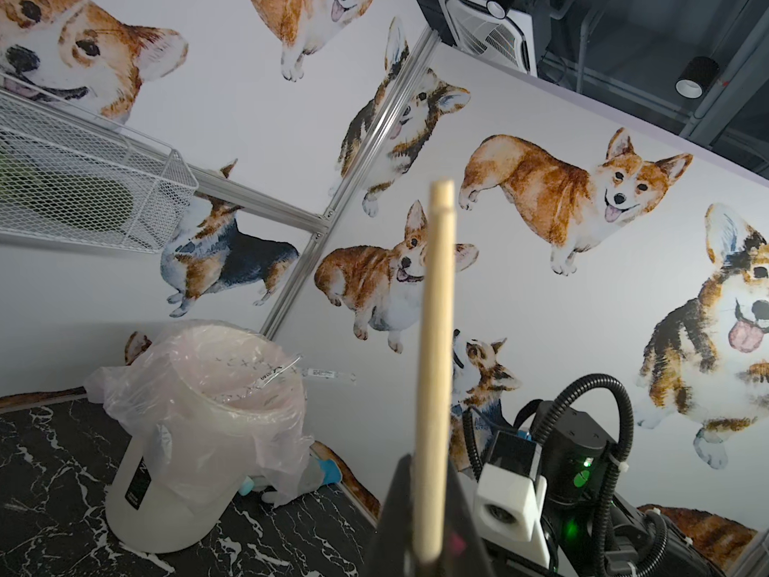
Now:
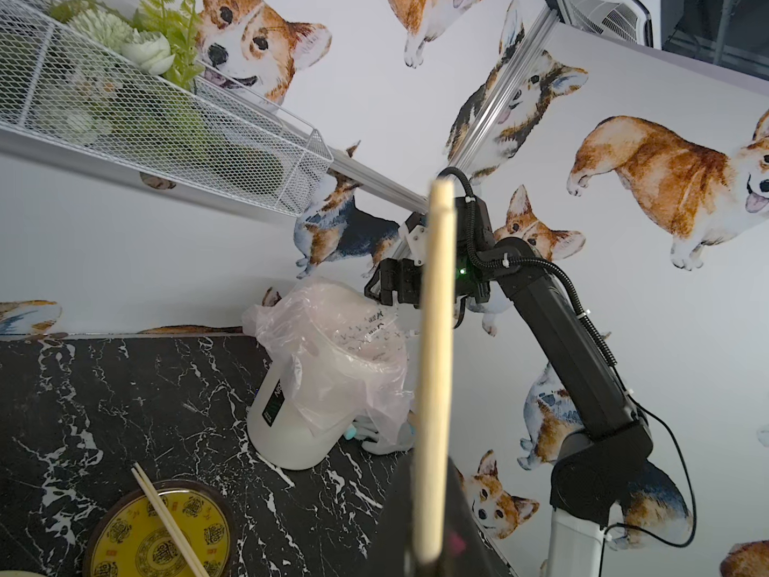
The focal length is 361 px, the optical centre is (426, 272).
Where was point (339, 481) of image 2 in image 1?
[234, 548]
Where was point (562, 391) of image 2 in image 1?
[468, 400]
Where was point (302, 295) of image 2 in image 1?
[168, 347]
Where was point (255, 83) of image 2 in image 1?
[86, 95]
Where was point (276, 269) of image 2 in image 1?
[140, 311]
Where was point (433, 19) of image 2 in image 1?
[310, 32]
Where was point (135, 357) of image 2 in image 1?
out of view
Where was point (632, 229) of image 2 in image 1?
[518, 240]
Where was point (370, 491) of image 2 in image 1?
[273, 549]
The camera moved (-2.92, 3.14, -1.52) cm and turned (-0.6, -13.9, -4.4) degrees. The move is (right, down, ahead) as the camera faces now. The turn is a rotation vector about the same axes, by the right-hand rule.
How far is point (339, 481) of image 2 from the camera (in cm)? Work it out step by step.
In image 1: (234, 548)
Lens distortion: small, but non-square pixels can throw off triangulation
Estimated depth ≈ 62.9 cm
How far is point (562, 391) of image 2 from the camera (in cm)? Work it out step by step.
In image 1: (468, 400)
Lens distortion: small
With the camera's turn undone = (468, 400) rotated by (0.6, 13.9, 4.4) degrees = (550, 409)
Shift in y = 409 - 391 = 18 px
Pixels from centre = 409 - 272 = 137 px
Depth = (focal length × move down - pixels from centre × move ahead) / shift = (361 × 3.14 - 137 × (-1.52)) / 18 = (1133.54 - (-208.24)) / 18 = 1341.78 / 18 = 74.5 cm
